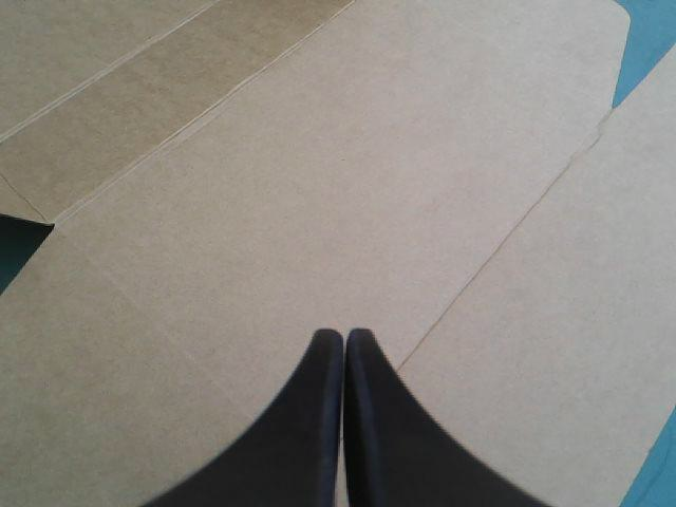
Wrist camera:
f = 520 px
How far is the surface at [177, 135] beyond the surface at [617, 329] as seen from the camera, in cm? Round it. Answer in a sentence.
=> The difference in camera distance, the surface at [177, 135] minus the surface at [617, 329], is 7 cm.
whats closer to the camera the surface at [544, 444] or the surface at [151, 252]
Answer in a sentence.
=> Comparing how far the surface at [544, 444] and the surface at [151, 252] are from the camera, the nearer is the surface at [544, 444].
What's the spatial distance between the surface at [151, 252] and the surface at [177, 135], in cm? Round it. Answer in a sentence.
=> The 3D distance between the surface at [151, 252] and the surface at [177, 135] comes to 8 cm.
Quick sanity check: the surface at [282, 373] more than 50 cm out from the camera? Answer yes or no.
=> no
